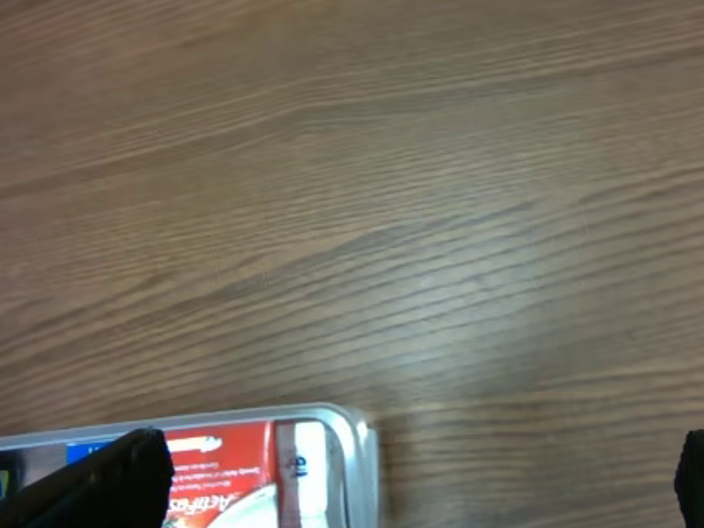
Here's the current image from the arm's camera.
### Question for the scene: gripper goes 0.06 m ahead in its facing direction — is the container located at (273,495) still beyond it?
yes

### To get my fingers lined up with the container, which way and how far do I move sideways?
0.076 m to the left

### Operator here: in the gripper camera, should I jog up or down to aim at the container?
down

